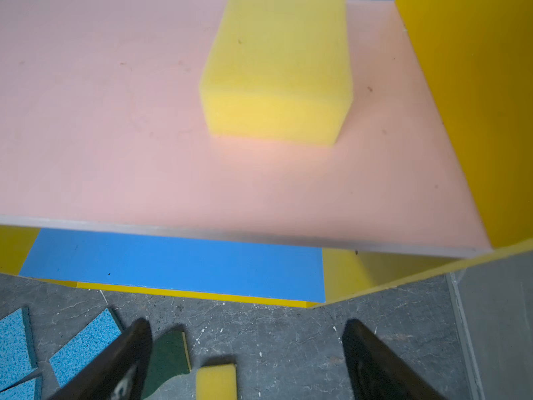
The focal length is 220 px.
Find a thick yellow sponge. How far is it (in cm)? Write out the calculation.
Position in the image: (277, 75)
Edges: (204, 72), (350, 72)
Size in the image = 350 − 204 = 146 px
Actual size ≈ 7.0 cm
Depth = focal length × actual size ÷ size in the image = 220 × 7.0 ÷ 146 = 10.5 cm
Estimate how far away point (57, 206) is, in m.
0.111
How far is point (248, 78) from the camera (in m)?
0.105
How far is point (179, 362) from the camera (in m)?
0.404
